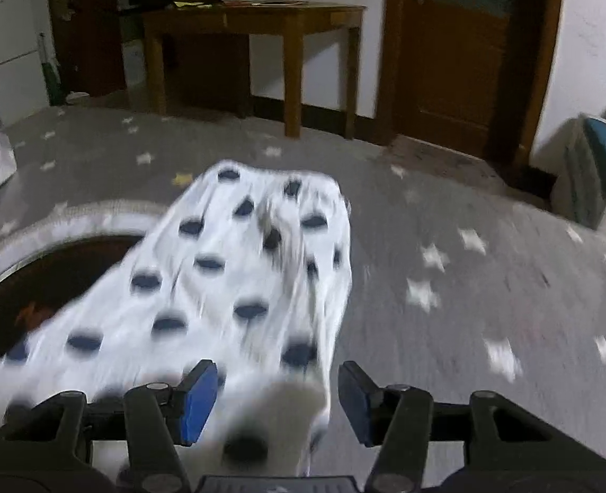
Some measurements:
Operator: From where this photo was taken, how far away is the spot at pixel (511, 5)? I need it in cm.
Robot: 153.3 centimetres
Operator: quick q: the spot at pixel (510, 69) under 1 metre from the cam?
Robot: No
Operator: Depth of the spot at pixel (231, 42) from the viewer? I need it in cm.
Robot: 216.9 centimetres
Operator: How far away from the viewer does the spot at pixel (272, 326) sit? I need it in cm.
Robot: 21.9 centimetres
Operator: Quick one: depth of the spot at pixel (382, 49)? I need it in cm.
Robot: 183.5 centimetres
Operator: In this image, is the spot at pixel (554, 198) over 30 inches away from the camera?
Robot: Yes
